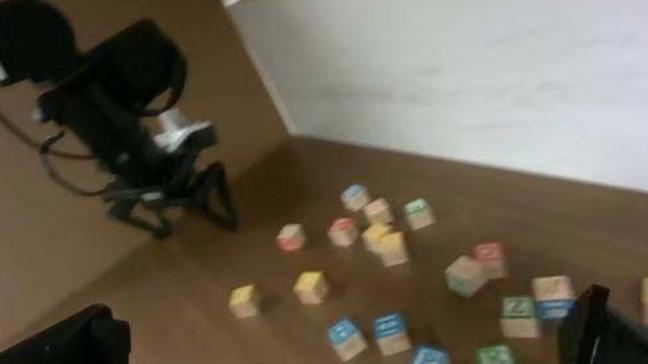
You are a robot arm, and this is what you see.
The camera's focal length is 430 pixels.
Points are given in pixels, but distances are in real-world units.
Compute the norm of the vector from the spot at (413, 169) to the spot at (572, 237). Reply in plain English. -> 31.5 cm
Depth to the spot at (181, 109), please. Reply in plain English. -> 99.6 cm from the camera.
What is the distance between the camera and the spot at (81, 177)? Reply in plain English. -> That's 88.5 cm.
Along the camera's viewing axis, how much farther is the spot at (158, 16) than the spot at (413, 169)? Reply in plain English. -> Looks like 15.3 cm.
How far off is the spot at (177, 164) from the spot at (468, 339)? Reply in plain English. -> Around 36.2 cm, point to point.
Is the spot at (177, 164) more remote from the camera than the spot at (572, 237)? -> No
